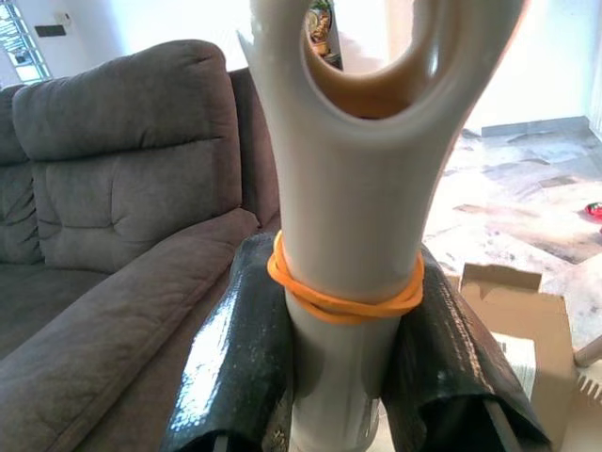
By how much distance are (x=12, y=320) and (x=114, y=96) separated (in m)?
0.531

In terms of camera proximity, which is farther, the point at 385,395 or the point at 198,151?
the point at 198,151

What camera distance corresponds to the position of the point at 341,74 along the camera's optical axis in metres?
0.063

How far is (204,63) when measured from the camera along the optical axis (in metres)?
0.822

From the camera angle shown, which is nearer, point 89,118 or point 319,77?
point 319,77

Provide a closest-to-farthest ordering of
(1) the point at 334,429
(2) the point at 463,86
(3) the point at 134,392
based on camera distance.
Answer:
(2) the point at 463,86 → (1) the point at 334,429 → (3) the point at 134,392

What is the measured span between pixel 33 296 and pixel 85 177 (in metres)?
0.304

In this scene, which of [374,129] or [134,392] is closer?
[374,129]

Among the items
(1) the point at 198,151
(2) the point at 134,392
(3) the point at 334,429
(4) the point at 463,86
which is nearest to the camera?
(4) the point at 463,86

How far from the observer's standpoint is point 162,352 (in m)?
0.612

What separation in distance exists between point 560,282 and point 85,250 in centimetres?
134.1

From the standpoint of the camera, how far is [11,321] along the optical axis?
32.06 inches

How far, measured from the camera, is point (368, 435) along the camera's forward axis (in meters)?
0.078

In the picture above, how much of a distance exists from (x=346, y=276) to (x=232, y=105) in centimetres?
87.3

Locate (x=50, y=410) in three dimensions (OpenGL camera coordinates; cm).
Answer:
(-31.0, -22.7, -46.5)

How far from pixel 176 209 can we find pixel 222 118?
0.735 ft

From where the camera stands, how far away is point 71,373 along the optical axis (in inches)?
19.94

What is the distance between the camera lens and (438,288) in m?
0.065

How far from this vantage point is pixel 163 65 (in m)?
0.808

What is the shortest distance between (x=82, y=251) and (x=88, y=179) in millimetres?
187

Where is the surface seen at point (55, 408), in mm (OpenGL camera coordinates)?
(-306, -226, -469)

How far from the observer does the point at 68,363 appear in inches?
20.47

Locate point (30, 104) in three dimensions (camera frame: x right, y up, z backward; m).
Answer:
(-0.700, 0.305, -0.974)
